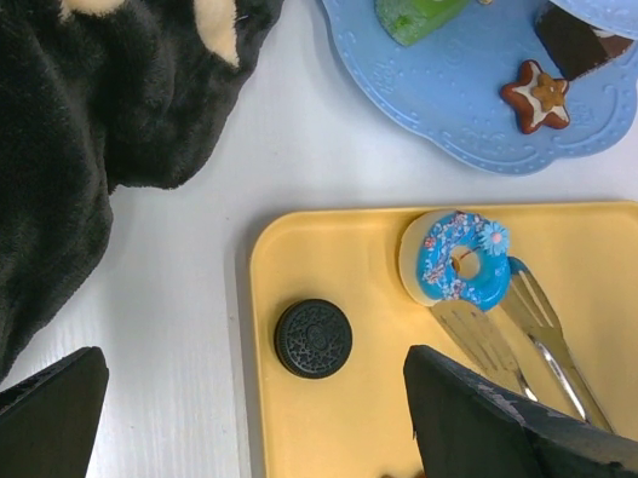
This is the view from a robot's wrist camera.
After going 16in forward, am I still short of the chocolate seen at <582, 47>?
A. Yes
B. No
B. No

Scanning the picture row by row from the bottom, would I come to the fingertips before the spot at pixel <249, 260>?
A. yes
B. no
A. yes

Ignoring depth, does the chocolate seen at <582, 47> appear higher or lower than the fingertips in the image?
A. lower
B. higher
B. higher

